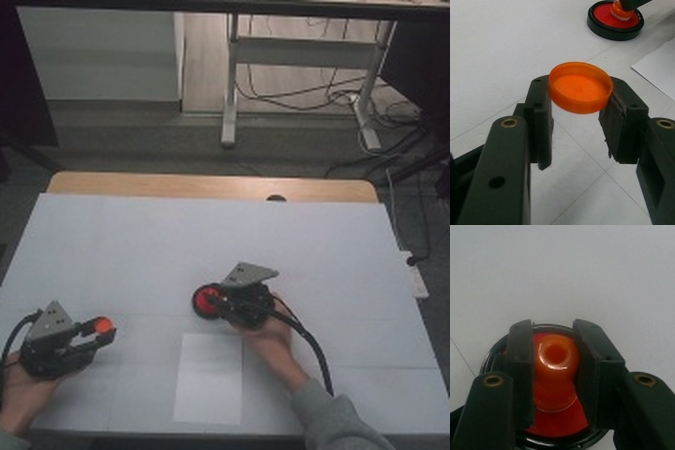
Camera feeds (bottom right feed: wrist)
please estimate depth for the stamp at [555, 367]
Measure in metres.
Depth: 0.091 metres.
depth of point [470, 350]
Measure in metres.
0.139 metres or so.
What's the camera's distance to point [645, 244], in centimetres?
22.8 centimetres from the camera.
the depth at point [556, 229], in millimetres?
Roughly 226 millimetres.
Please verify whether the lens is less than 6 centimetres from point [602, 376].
No
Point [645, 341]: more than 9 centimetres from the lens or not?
Yes
